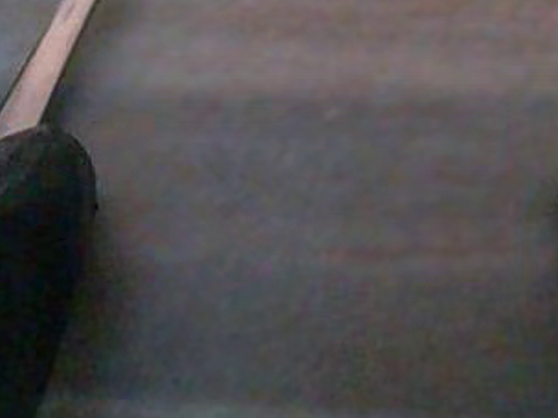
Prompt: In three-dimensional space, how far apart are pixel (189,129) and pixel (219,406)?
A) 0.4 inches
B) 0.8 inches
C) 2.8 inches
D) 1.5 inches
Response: D) 1.5 inches

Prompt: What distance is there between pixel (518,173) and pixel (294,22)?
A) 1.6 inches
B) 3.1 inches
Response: A) 1.6 inches

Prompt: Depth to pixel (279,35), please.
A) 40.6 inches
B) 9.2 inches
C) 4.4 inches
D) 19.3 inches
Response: C) 4.4 inches

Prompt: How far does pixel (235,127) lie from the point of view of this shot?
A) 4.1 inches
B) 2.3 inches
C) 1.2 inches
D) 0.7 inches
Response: A) 4.1 inches

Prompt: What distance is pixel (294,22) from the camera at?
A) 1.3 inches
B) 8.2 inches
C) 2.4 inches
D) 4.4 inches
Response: D) 4.4 inches

